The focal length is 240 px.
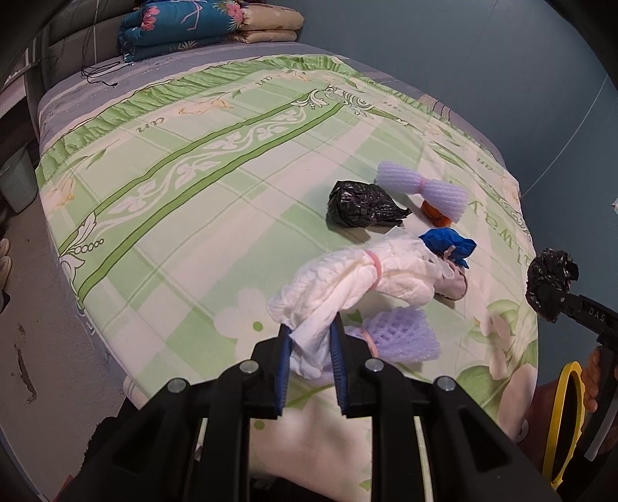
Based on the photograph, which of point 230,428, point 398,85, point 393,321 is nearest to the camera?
point 230,428

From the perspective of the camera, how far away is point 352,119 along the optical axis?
1.555 feet

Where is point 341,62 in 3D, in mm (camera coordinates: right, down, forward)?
(138, -850, 735)

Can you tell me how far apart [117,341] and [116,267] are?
0.247ft

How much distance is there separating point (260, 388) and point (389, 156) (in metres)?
0.472

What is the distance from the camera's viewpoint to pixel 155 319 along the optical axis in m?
0.169

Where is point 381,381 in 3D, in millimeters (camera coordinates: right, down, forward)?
(23, 38, 67)

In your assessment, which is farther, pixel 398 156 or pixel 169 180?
pixel 398 156

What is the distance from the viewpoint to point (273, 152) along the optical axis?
13.42 inches

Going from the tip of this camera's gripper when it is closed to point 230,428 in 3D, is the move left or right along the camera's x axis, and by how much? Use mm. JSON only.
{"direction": "left", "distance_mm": 20}

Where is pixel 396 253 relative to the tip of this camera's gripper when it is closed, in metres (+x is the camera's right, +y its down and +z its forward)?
(0.057, -0.041, 0.018)

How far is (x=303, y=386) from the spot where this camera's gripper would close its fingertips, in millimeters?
82

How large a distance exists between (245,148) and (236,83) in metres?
0.358

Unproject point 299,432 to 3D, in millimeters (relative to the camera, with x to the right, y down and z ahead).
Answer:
(-8, 135, 153)

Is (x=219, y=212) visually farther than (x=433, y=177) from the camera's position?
No

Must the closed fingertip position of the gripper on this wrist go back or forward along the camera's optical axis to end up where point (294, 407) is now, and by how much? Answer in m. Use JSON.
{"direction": "forward", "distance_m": 0.035}

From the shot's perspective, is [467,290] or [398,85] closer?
[467,290]

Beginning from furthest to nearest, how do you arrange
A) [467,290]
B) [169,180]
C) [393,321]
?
[467,290], [169,180], [393,321]

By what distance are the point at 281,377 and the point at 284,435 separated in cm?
12.1

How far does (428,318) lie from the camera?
0.244 metres

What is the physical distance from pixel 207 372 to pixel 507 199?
84.6 centimetres

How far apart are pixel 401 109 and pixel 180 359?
0.871 metres

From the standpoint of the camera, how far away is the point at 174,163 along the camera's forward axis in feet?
0.904

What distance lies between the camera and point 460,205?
29.2cm

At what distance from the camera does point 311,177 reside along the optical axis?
32.7cm

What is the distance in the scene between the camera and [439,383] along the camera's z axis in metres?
0.063

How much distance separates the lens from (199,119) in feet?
1.157
